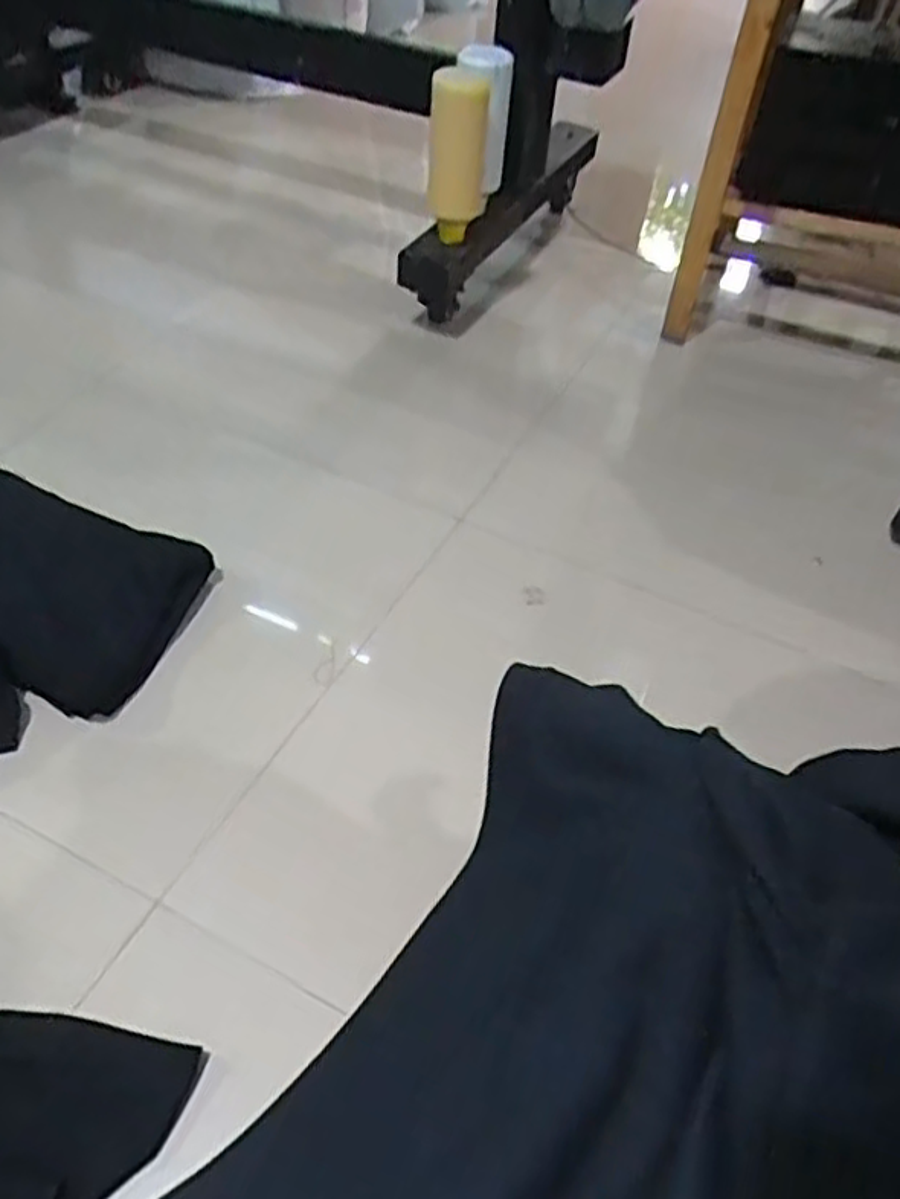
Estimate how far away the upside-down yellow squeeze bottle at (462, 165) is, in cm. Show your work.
Edge pixels: (460, 66), (451, 244)
Real span ≈ 27.6 cm
Apparent span = √((460 - 451)² + (244 - 66)²) = 178 px
Focal length ≈ 890 px
Depth = focal length × real span / apparent span = 890 × 27.6 / 178 = 138.0 cm
